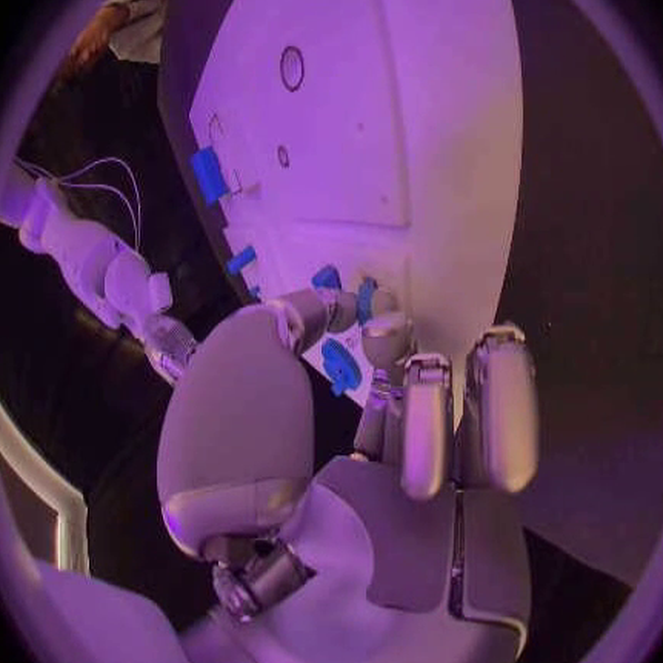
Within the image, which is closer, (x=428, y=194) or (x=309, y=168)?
(x=428, y=194)

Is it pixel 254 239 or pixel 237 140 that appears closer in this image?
pixel 237 140

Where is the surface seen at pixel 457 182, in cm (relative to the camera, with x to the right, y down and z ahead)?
(5.2, -5.1, 7.0)

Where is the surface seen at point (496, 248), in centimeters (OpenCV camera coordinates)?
(7.0, -3.0, 7.1)

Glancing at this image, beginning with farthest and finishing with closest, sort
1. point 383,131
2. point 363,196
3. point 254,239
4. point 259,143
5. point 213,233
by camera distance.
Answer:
point 213,233 > point 254,239 > point 259,143 > point 363,196 > point 383,131

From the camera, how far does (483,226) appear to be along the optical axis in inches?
2.78

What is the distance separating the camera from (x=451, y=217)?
0.080 m

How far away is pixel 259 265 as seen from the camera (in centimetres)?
27.4

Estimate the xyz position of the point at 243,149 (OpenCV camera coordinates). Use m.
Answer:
(-0.082, -0.134, 0.158)

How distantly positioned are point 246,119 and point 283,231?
91 mm

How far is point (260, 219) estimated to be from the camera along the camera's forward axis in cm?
21.0

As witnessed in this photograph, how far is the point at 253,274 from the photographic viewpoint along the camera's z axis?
1.011 ft

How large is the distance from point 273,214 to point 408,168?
141mm

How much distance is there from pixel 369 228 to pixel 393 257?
0.063ft

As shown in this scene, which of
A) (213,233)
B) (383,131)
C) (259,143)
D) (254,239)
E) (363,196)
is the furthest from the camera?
(213,233)

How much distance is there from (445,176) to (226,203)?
302 millimetres

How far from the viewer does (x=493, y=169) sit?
57mm

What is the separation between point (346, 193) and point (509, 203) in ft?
0.269

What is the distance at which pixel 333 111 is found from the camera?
0.085 m

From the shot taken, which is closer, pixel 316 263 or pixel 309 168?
pixel 309 168

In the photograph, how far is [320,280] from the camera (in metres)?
0.148

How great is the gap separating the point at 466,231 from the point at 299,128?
106 mm

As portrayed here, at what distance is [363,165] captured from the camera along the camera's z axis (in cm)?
9.2
